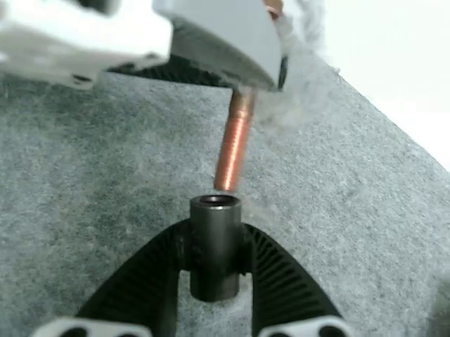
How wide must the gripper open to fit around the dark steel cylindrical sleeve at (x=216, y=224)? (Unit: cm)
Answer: 1.7cm
